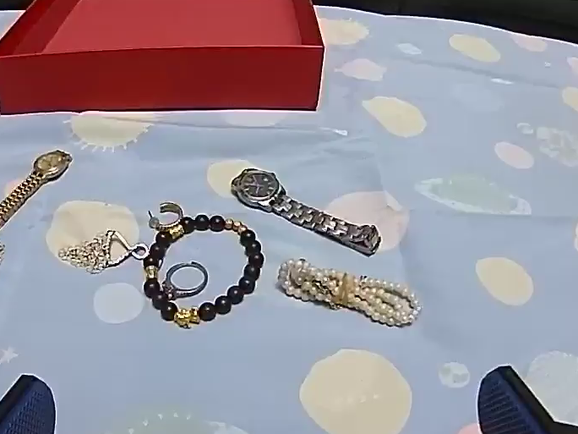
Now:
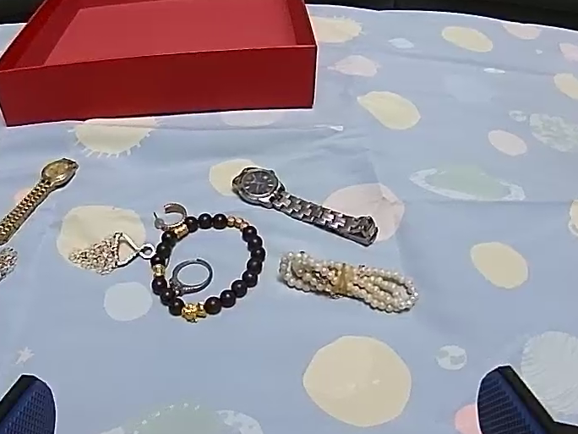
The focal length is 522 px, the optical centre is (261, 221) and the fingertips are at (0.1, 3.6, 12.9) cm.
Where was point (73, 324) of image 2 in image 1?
[60, 324]
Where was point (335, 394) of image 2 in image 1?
[333, 409]
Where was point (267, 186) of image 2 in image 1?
[267, 188]
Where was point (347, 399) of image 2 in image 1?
[345, 414]
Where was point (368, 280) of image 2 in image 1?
[370, 291]
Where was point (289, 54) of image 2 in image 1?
[294, 54]
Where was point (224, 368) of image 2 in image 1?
[217, 376]
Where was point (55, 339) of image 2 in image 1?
[42, 339]
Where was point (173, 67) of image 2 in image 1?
[175, 61]
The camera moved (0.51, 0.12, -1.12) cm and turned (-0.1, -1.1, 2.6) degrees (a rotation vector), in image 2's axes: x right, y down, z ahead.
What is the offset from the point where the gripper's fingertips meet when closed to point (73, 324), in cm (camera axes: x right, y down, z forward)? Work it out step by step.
In image 1: (60, 324)
Lens distortion: too large to triangulate
Depth ~ 24.6 cm
Right of the camera ~ -9.5 cm
Down from the camera ~ 5.2 cm
From the fingertips = (right, down, depth) - fingertips = (-9.5, 5.2, 24.6) - (0.1, 3.6, 12.9) = (-9.6, 1.6, 11.7) cm
Is that point where the fingertips would close? no
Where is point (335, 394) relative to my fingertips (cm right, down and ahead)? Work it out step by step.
In image 1: (333, 409)
Lens distortion: small
Without the rotation = (333, 409) rotated by (0.1, 1.1, -2.6) degrees = (352, 405)
Shift in x = 352 - 335 = 17 px
Pixels from centre = 352 - 261 = 91 px
Depth = (focal length * move right - pixels from centre * move ahead) / shift = (522 * 0.51 - 91 * (-1.12)) / 17 = (266.22 - (-101.92)) / 17 = 368.14 / 17 = 21.7 cm
Right of the camera ~ 3.2 cm
Down from the camera ~ 7.5 cm
From the fingertips = (right, down, depth) - fingertips = (3.2, 7.5, 21.7) - (0.1, 3.6, 12.9) = (3.1, 3.9, 8.8) cm
Is that point where the fingertips would close? no
